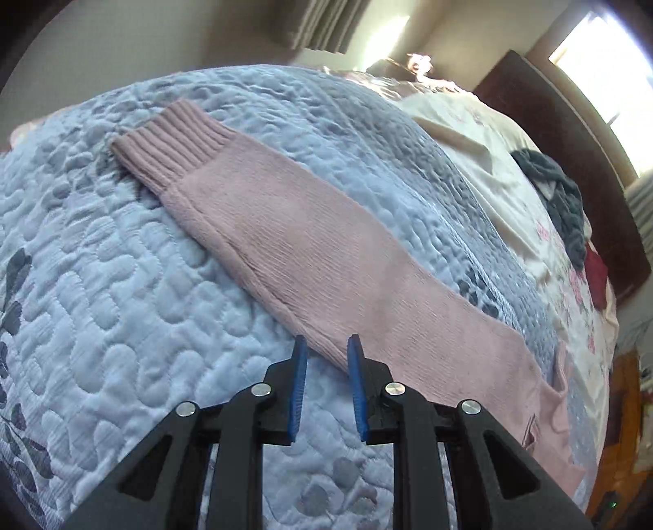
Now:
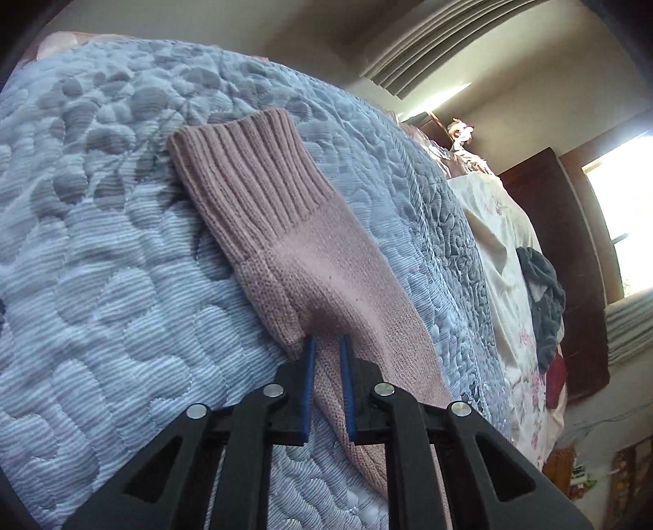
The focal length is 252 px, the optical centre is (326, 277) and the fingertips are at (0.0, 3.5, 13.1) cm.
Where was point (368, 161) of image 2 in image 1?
[277, 104]
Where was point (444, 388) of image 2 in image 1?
[425, 275]
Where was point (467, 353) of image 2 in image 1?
[448, 237]
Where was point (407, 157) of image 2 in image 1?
[319, 89]
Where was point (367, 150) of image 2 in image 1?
[276, 98]
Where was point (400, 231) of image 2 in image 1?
[317, 141]
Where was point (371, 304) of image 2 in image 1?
[290, 197]
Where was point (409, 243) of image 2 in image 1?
[330, 148]
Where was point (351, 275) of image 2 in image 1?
[263, 180]
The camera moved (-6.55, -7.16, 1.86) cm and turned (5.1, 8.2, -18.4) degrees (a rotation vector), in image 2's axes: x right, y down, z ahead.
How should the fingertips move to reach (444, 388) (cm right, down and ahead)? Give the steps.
Match in image 1: (425, 275)
Lens distortion: too large to triangulate
Depth by eye: about 19.6 cm
Right of the camera: about 10.8 cm
Down from the camera: about 10.2 cm
From the fingertips = (right, down, depth) - fingertips = (10.8, 10.2, 19.6) - (0.0, 3.5, 13.1) = (10.8, 6.7, 6.5) cm
Is that point where the fingertips would close? no
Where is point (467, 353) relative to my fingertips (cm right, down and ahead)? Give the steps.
Match in image 1: (448, 237)
Lens distortion: too large to triangulate
Depth by eye: about 25.2 cm
Right of the camera: about 16.6 cm
Down from the camera: about 9.0 cm
From the fingertips = (right, down, depth) - fingertips = (16.6, 9.0, 25.2) - (0.0, 3.5, 13.1) = (16.6, 5.5, 12.1) cm
Is that point where the fingertips would close? no
